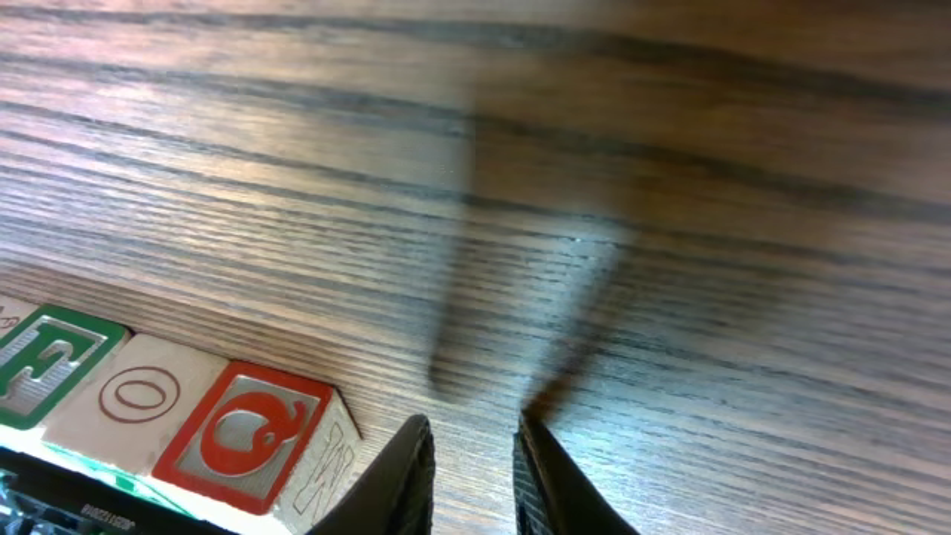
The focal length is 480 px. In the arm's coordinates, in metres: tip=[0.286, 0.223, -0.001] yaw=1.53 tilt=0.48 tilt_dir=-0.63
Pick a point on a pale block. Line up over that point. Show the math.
Pale block: at (259, 458)
Going straight down, the gripper lands at: (479, 412)
Gap right in the image ≈ -0.042 m
Gap up in the image ≈ -0.008 m
Image right, in the arm's axes = (cos(yaw), sin(yaw)) = (cos(1.53), sin(1.53)) = (0.041, 0.999)
Image up, in the arm's axes = (-sin(yaw), cos(yaw)) = (-0.999, 0.041)
Move = gap right * image right + gap up * image up = -0.042 * (0.041, 0.999) + (-0.008) * (-0.999, 0.041) = (0.006, -0.042) m
Goal = tip + move = (0.286, 0.223) + (0.006, -0.042) = (0.292, 0.181) m
Distance to move = sqrt(0.006^2 + (-0.042)^2) = 0.042 m
Already lined up (within 0.02 m)? 0.042 >= 0.02, so no
